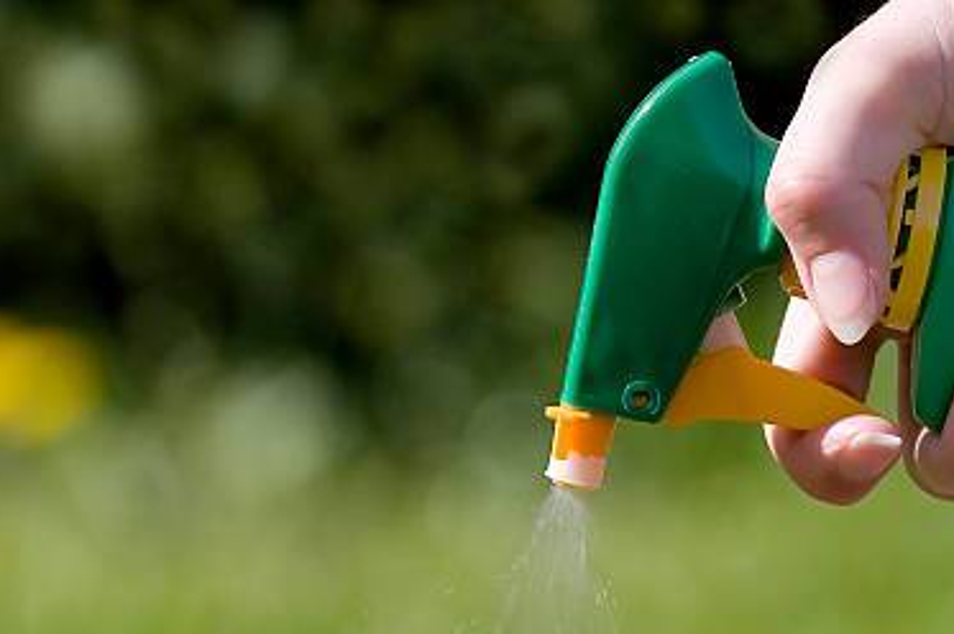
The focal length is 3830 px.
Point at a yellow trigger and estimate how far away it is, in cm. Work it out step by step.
Position in the image: (755, 394)
Edge pixels: (679, 387), (870, 410)
Span in the image = √((870 − 679)² + (410 − 387)²) = 192 px
Physical span ≈ 3.9 cm
Depth = focal length × physical span ÷ span in the image = 3830 × 3.9 ÷ 192 = 77.8 cm
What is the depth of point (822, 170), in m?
0.746
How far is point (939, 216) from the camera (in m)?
0.753
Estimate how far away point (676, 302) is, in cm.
75.8
